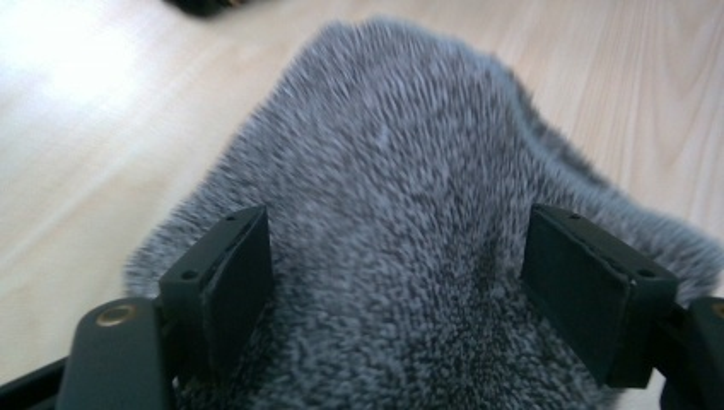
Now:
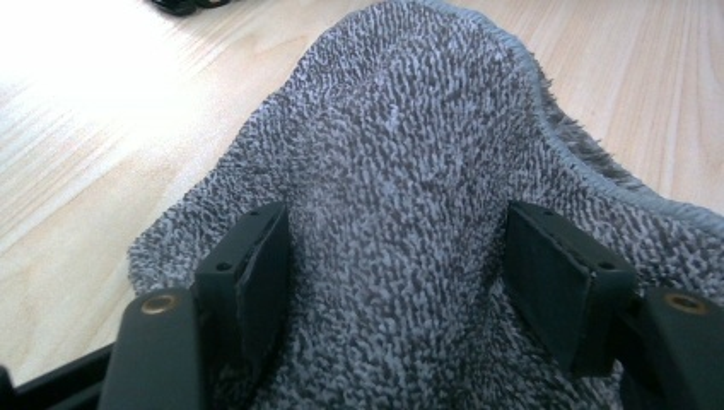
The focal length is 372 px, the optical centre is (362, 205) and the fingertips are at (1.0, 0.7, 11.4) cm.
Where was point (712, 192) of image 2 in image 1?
[665, 189]
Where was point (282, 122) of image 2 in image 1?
[271, 137]
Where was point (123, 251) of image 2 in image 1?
[118, 266]
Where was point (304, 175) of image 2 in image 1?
[292, 187]
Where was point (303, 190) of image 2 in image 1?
[289, 202]
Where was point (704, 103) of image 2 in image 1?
[659, 102]
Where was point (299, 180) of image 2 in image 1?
[286, 192]
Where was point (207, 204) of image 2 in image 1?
[191, 217]
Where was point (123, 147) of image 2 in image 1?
[113, 163]
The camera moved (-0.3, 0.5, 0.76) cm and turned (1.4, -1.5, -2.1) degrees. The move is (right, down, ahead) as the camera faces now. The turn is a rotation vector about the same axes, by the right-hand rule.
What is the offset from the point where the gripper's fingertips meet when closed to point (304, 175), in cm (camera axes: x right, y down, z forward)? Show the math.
Same point in image 1: (292, 187)
Lens distortion: small
Without the rotation = (292, 187) rotated by (-1.4, 1.5, 2.1) degrees = (303, 194)
Shift in y = 194 - 175 = 19 px
Pixels from centre = 194 - 205 = -11 px
Depth = (focal length * move down - pixels from centre * move ahead) / shift = (372 * 0.5 - (-11) * 0.76) / 19 = (186 - (-8.36)) / 19 = 194.36 / 19 = 10.2 cm
Right of the camera = (x - centre x) * depth / focal length = (304 - 362) * 10.2 / 372 = -1.6 cm
Down from the camera = (y - centre y) * depth / focal length = (175 - 205) * 10.2 / 372 = -0.8 cm
Offset = (right, down, depth) - fingertips = (-1.6, -0.8, 10.2) - (1.0, 0.7, 11.4) = (-2.6, -1.5, -1.2) cm
Is that point where the fingertips would close? no
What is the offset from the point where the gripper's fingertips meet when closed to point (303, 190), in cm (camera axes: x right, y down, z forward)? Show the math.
Same point in image 1: (289, 202)
Lens distortion: small
Without the rotation = (289, 202) rotated by (-1.4, 1.5, 2.1) degrees = (299, 209)
Shift in y = 209 - 190 = 19 px
Pixels from centre = 209 - 205 = 4 px
Depth = (focal length * move down - pixels from centre * move ahead) / shift = (372 * 0.5 - 4 * 0.76) / 19 = (186 - 3.04) / 19 = 182.96 / 19 = 9.6 cm
Right of the camera = (x - centre x) * depth / focal length = (303 - 362) * 9.6 / 372 = -1.5 cm
Down from the camera = (y - centre y) * depth / focal length = (190 - 205) * 9.6 / 372 = -0.4 cm
Offset = (right, down, depth) - fingertips = (-1.5, -0.4, 9.6) - (1.0, 0.7, 11.4) = (-2.5, -1.1, -1.8) cm
Is that point where the fingertips would close? maybe
